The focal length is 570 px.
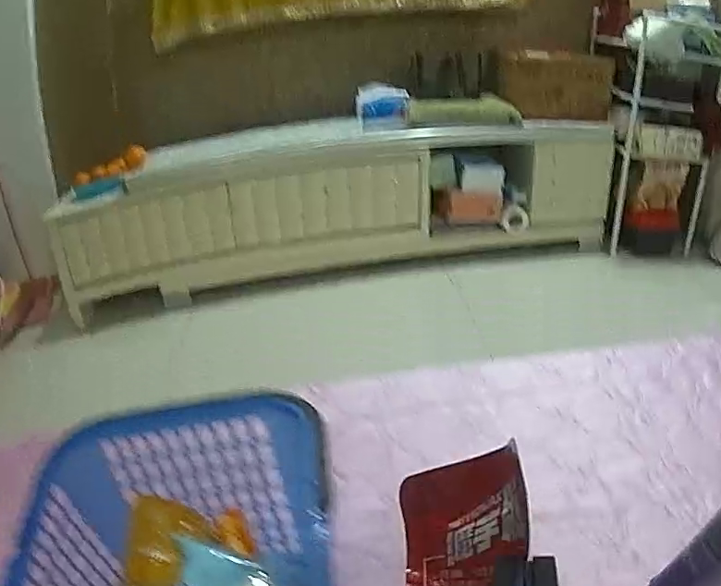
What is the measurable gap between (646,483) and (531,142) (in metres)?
1.378

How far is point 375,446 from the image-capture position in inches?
16.81

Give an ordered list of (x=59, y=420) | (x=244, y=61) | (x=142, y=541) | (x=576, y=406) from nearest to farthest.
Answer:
(x=142, y=541), (x=576, y=406), (x=59, y=420), (x=244, y=61)

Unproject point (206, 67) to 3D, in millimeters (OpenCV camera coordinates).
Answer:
(-527, -730, 1687)

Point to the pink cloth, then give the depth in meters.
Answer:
(695, 447), 0.382 meters

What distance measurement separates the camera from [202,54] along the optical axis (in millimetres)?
1664

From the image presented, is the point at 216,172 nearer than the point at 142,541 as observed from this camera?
No

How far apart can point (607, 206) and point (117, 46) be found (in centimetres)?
168.3

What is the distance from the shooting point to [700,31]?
1.373 m

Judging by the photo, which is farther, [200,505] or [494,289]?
[494,289]

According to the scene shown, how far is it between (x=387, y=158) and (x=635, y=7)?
2.962 feet

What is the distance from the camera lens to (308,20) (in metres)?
1.652

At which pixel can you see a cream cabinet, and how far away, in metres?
(324, 207), 1.586 metres

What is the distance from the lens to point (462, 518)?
0.122 metres

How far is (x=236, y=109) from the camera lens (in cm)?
177.0

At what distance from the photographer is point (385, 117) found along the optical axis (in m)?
1.562

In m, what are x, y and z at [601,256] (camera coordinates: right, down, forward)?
(0.760, -0.137, 1.709)

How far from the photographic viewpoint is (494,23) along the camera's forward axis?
170.8 cm

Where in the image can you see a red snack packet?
(465, 540)

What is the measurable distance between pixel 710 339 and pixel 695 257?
1420 mm
